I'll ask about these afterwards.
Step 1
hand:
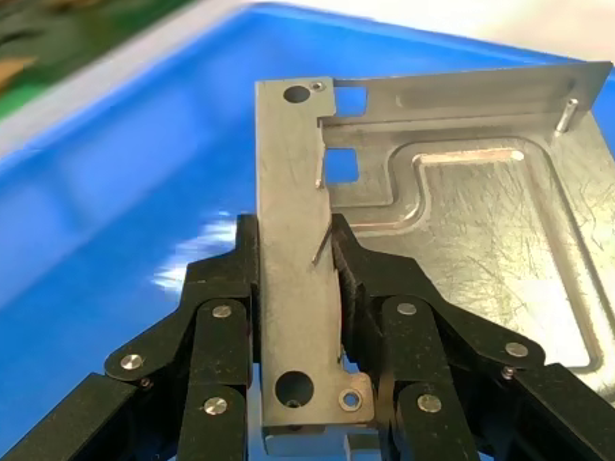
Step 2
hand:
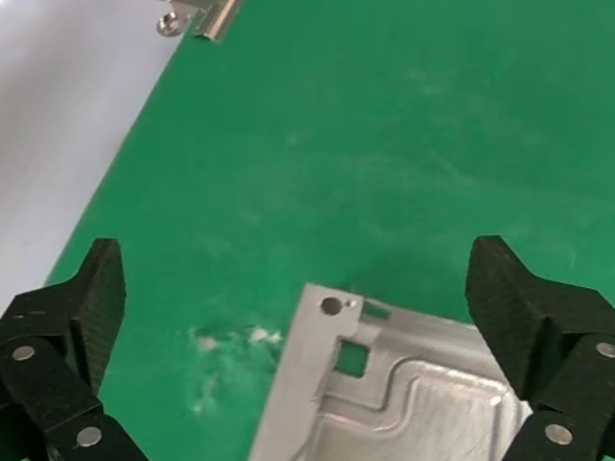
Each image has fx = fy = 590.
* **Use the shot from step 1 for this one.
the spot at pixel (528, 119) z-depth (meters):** 0.21
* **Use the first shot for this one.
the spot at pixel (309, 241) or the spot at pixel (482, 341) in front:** spot at pixel (482, 341)
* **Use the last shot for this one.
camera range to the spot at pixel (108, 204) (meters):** 0.30
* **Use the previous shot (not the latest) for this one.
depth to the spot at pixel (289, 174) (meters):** 0.18
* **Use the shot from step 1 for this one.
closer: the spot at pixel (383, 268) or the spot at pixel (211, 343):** spot at pixel (211, 343)
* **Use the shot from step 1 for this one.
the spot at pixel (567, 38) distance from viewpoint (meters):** 0.46
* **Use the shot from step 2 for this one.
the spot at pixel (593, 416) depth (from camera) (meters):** 0.09
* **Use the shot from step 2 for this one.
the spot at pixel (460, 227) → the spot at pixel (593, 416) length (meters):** 0.19
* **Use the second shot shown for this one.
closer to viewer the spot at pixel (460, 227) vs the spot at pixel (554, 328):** spot at pixel (554, 328)
